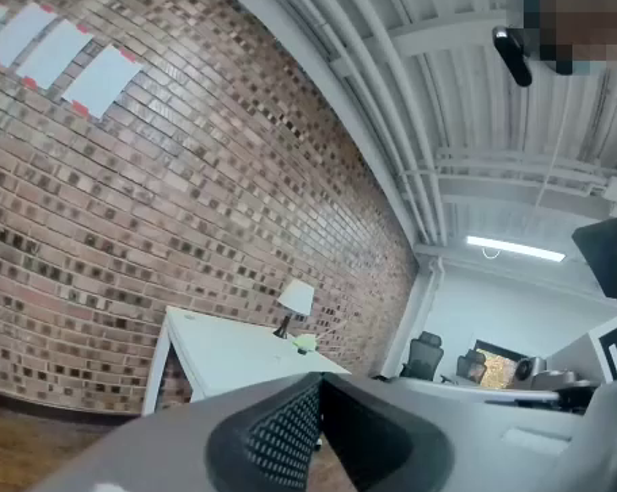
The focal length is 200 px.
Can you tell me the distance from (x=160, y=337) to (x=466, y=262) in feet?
11.95

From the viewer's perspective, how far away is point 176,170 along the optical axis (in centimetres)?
79.3

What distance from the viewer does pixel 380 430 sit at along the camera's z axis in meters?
0.05

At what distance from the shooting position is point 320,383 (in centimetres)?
9.1

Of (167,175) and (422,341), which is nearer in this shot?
(167,175)

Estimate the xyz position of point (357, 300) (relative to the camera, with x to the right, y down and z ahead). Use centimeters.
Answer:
(52.7, 58.1, 208.2)

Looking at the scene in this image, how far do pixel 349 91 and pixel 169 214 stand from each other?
1610 mm

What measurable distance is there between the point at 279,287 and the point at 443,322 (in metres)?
3.16

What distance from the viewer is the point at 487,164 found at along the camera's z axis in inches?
54.99

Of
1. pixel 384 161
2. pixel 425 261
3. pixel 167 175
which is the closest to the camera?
pixel 167 175

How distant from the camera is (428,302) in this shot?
3.18 m

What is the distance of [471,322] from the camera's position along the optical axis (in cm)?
267.8

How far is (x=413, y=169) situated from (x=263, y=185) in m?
1.48

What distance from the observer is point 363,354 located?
2.49 meters

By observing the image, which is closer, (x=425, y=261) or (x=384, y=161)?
(x=384, y=161)

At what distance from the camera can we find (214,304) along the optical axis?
99.4cm

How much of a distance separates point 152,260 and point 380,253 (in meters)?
2.17

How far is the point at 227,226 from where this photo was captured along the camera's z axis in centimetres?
100.6

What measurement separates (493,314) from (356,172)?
10.605 ft

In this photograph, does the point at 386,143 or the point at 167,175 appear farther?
the point at 386,143

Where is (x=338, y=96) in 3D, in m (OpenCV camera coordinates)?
(0.221, -1.152, 1.398)

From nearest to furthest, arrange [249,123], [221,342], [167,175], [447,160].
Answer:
1. [221,342]
2. [167,175]
3. [249,123]
4. [447,160]

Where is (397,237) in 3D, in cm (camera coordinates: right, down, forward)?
(119.1, -13.6, 262.5)
